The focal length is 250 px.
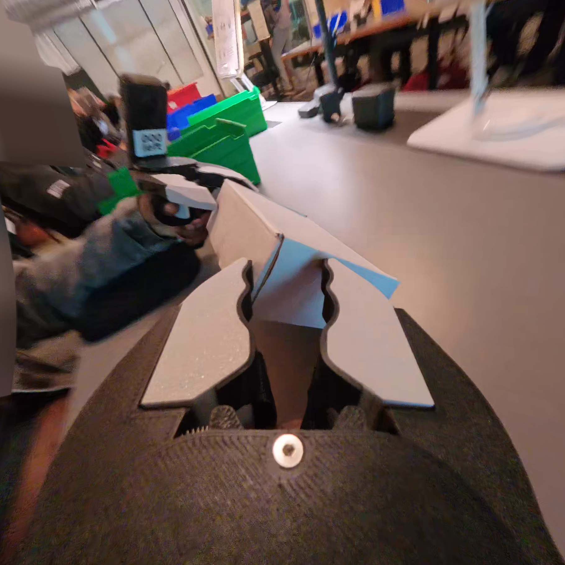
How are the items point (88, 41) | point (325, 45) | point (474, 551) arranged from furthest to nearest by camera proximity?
point (88, 41) > point (325, 45) > point (474, 551)

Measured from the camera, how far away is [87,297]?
1.266 feet

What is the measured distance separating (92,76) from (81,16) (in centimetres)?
91.4

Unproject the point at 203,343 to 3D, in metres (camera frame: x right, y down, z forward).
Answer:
(-0.025, 0.019, 0.079)

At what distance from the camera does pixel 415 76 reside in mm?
1850

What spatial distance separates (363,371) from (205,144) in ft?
2.191

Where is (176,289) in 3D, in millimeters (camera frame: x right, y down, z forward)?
(-145, 10, 348)

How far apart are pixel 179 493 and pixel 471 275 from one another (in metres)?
0.257

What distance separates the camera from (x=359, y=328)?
0.084 meters

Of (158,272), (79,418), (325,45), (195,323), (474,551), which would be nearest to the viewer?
(474,551)

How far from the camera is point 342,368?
71 millimetres

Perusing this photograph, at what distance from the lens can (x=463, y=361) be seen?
0.581ft

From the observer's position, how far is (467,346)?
182 mm

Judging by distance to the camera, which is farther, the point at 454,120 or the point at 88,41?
the point at 88,41

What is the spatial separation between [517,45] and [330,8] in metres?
1.546

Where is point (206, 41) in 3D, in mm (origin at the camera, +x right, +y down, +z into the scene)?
(-1402, -4460, 4621)

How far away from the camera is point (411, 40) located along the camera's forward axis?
155.2cm

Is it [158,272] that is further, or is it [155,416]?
[158,272]

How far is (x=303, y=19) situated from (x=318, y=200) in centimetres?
630.1

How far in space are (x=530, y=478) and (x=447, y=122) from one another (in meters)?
0.475

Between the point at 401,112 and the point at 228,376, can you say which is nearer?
the point at 228,376

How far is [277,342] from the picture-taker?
9.56 inches

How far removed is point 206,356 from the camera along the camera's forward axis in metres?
0.075
